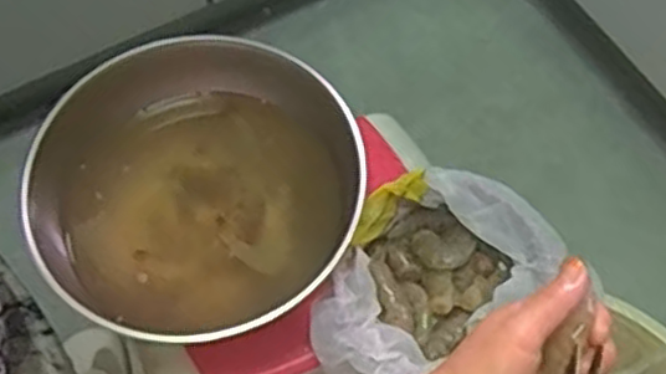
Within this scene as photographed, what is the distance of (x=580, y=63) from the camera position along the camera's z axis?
1.168 meters

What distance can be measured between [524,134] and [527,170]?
57 mm

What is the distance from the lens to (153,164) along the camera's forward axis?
69.7 centimetres

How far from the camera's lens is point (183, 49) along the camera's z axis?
0.689m

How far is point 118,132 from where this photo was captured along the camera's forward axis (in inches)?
27.14

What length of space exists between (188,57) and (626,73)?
28.13 inches

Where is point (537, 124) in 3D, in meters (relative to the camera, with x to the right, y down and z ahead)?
(0.279, -0.085, 1.127)

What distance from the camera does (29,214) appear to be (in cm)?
59.7

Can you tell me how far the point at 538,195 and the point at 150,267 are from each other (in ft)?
1.911

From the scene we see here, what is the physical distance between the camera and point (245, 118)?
28.38 inches

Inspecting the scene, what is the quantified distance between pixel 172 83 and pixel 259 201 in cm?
12.5

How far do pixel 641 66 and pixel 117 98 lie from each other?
700 mm

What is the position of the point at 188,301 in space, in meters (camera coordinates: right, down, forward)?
(-0.115, 0.091, 0.662)

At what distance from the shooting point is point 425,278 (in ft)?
2.189

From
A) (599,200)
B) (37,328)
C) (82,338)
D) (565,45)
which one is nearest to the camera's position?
(37,328)

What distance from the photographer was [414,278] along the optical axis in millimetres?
667

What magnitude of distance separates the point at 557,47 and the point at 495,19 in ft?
0.320

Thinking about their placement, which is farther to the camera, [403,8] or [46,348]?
[403,8]

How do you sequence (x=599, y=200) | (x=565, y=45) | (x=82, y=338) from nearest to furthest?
(x=82, y=338) → (x=599, y=200) → (x=565, y=45)

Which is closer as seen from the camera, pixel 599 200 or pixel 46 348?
pixel 46 348

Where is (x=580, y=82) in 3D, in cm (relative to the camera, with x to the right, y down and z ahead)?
(34.8, -14.7, 115.6)

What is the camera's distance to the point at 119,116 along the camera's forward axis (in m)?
0.688

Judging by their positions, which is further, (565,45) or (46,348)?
(565,45)
